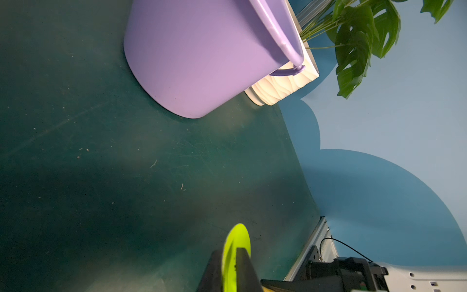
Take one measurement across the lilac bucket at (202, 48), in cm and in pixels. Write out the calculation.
Actual size: about 20.6 cm
Edges: (126, 59), (303, 59)
Size in pixels = 303 - 126 = 177 px
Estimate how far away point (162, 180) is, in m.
0.203
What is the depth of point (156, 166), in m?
0.203
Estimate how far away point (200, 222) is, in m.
0.225
